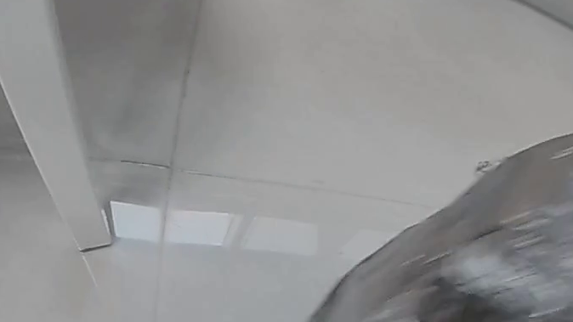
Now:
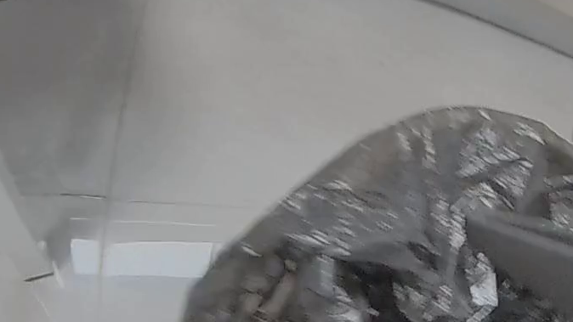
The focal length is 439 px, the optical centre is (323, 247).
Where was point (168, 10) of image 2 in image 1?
out of view
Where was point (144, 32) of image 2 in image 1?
out of view
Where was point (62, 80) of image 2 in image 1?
[122, 39]
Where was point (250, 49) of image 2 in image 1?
[317, 22]
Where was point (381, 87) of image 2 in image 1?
[446, 72]
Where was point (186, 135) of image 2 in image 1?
[252, 107]
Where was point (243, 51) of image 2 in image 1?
[310, 23]
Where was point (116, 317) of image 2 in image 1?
[176, 294]
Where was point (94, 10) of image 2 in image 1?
out of view
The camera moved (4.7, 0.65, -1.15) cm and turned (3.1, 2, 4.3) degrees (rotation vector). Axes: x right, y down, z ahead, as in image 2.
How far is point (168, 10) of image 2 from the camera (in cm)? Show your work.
Match in image 1: out of view, so can't triangulate
Depth ≈ 49.9 cm
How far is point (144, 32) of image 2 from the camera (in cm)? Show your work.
Match in image 1: out of view, so can't triangulate
Depth ≈ 47.1 cm
